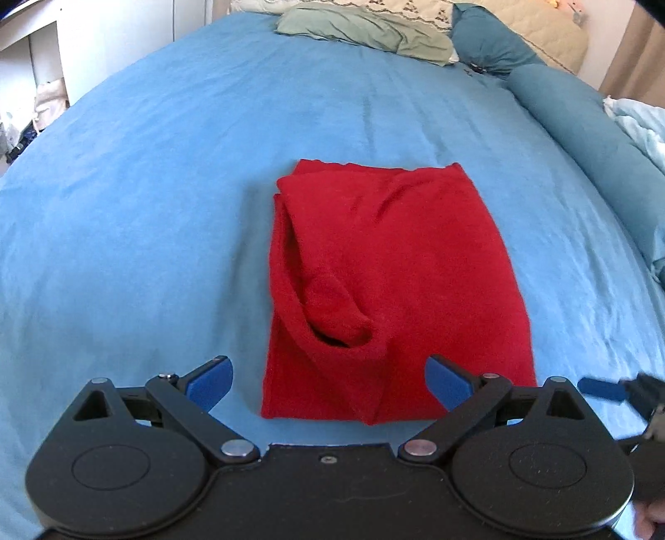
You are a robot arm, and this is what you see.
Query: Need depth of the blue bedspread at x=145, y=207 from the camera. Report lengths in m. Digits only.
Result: 0.248
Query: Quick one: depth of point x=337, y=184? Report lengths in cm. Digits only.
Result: 24.7
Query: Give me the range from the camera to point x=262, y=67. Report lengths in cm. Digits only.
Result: 49.3
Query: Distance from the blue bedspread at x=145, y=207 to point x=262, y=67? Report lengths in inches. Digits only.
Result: 17.6
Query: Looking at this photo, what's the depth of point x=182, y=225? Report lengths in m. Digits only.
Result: 0.244
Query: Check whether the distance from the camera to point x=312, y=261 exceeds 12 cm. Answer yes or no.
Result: yes
